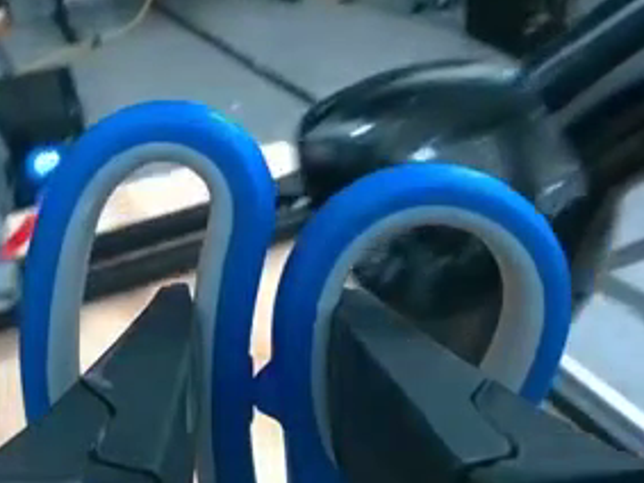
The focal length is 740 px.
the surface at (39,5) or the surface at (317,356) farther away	the surface at (39,5)
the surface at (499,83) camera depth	25.9 centimeters
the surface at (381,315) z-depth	9.9 centimeters
